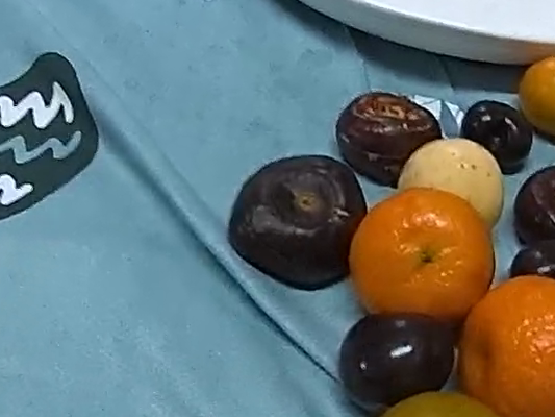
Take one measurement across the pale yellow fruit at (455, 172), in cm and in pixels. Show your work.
Real span ≈ 3.4 cm
Endpoints: (412, 155), (503, 193)
Span in pixels = √((503 - 412)² + (193 - 155)²) = 99 px
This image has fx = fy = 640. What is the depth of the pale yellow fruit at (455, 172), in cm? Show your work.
Depth = focal length × real span / span in pixels = 640 × 3.4 / 99 = 22.0 cm
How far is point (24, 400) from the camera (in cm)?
17.7
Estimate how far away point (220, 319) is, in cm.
19.9
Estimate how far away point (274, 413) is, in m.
0.178
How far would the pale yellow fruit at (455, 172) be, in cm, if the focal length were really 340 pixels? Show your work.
Depth = focal length × real span / span in pixels = 340 × 3.4 / 99 = 11.7 cm
